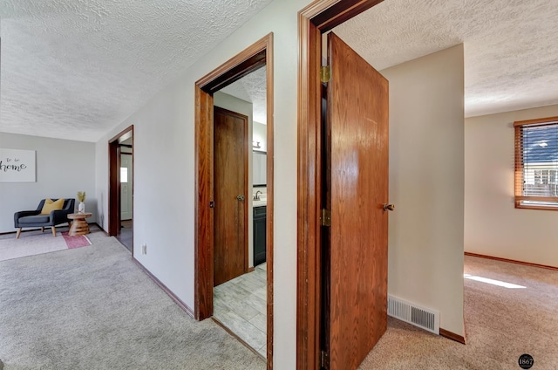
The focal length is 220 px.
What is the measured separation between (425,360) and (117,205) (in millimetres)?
5583

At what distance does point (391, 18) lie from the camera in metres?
1.42

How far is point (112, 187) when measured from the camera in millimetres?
4734

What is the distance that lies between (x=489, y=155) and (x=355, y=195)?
3.52 metres

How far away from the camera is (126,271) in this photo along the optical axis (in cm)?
293

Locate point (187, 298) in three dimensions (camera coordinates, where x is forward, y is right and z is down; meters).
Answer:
(2.06, -0.84, 1.04)

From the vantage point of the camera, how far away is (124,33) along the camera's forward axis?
1559mm

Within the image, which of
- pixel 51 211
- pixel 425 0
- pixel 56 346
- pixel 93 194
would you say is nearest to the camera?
pixel 425 0

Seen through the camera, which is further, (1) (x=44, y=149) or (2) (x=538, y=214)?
(1) (x=44, y=149)

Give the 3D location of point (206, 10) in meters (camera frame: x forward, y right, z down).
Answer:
(1.33, -0.43, -1.04)

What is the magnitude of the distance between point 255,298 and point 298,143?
6.00 ft

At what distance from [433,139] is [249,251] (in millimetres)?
2355

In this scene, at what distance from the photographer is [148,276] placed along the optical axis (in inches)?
109

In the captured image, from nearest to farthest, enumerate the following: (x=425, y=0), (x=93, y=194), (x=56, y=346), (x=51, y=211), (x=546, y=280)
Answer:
(x=425, y=0)
(x=56, y=346)
(x=546, y=280)
(x=51, y=211)
(x=93, y=194)

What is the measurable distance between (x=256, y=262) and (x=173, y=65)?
251cm

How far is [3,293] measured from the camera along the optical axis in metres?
2.34

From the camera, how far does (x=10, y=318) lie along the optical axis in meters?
1.93

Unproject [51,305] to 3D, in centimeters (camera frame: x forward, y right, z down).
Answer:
(213, -215, 114)

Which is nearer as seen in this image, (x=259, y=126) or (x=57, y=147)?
(x=259, y=126)

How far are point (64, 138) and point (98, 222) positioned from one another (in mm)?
2219

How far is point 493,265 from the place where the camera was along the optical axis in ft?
10.4

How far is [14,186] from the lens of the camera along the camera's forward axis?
5.02 metres
